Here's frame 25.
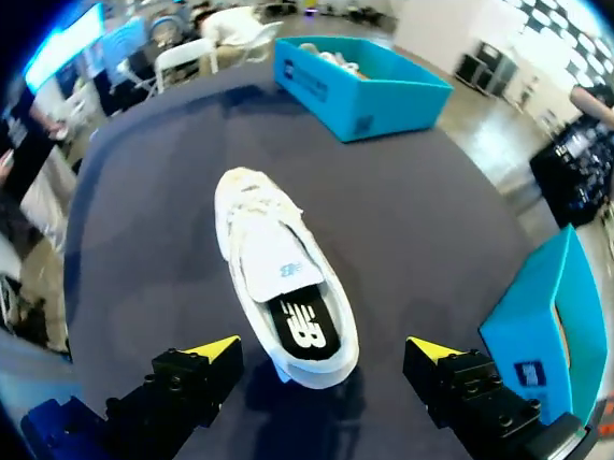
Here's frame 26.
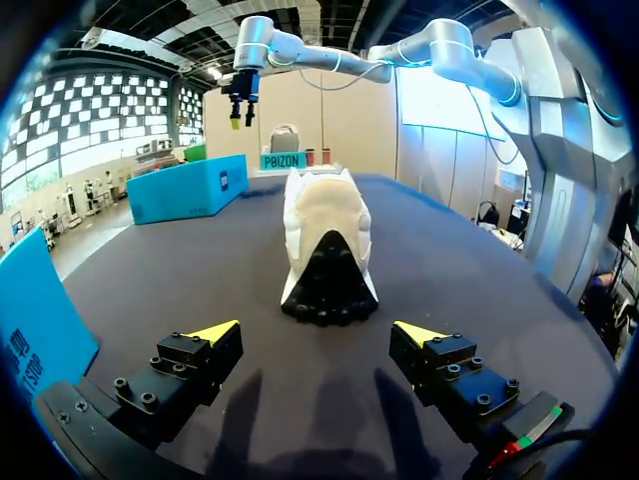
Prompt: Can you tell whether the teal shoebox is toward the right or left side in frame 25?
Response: right

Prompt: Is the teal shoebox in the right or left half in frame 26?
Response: left

